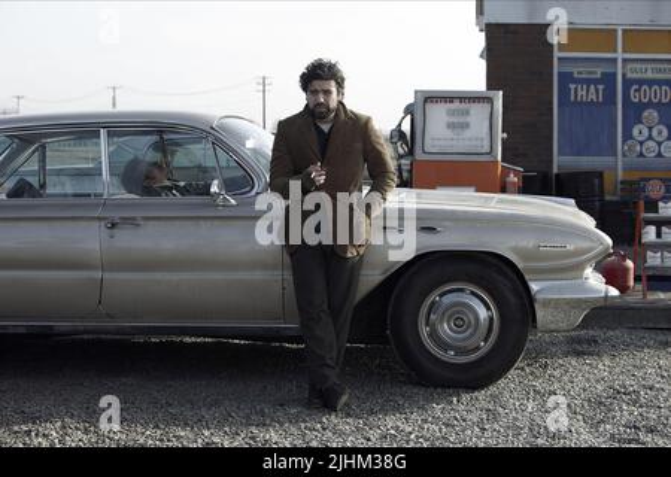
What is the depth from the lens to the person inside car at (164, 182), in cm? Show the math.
Edge pixels: (143, 183), (185, 183)
Actual size parallel to the image plane ≈ 23.9 cm
Apparent size = 185 − 143 = 42 px
Focal length ≈ 990 px
Depth = focal length × actual size / apparent size = 990 × 23.9 / 42 = 563.4 cm
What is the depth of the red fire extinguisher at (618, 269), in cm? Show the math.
Edge pixels: (621, 251), (621, 293)
Actual size parallel to the image plane ≈ 29.0 cm
Apparent size = 293 − 251 = 42 px
Depth = focal length × actual size / apparent size = 990 × 29.0 / 42 = 683.6 cm
